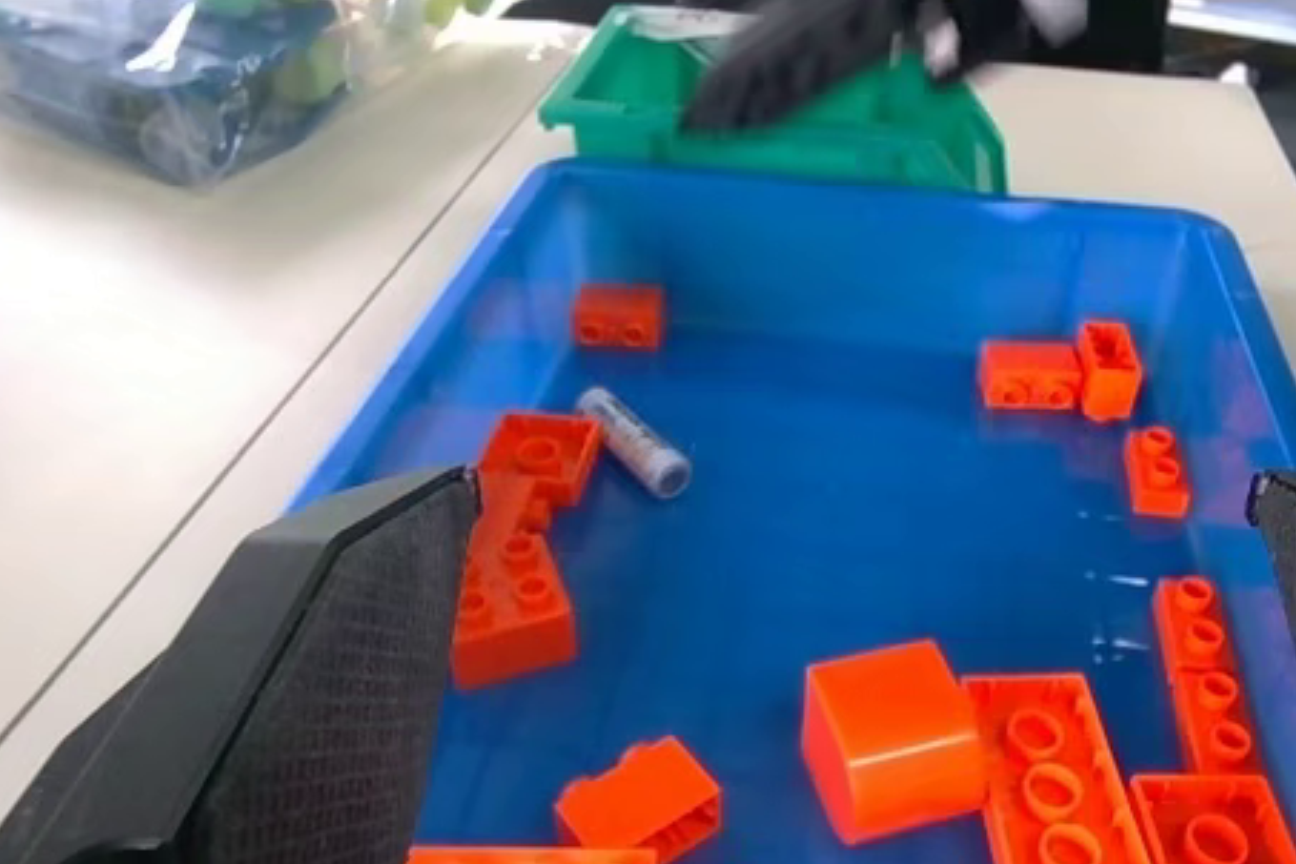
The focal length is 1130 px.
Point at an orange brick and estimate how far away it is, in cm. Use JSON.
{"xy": [894, 759], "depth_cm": 22.6}
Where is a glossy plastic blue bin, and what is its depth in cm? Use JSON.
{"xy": [862, 513], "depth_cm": 32.3}
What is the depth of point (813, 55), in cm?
28.3
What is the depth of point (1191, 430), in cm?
33.0
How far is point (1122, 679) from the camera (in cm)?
27.5
